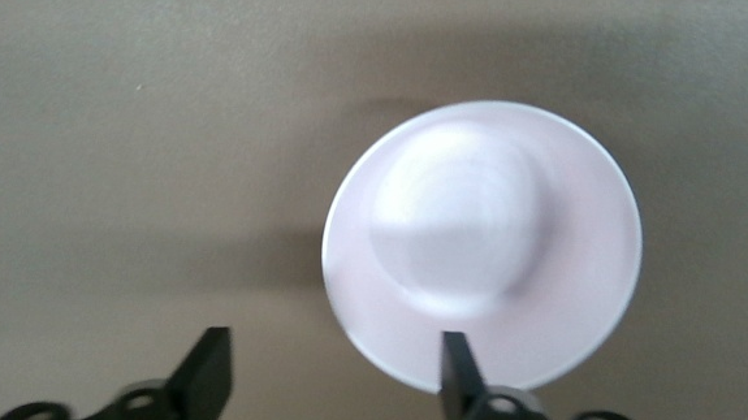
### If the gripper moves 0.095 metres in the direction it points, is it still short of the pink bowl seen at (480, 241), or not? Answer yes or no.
no

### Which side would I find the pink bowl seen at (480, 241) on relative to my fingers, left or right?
right

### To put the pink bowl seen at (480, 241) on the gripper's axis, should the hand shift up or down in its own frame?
up

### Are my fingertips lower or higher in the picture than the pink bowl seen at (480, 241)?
lower

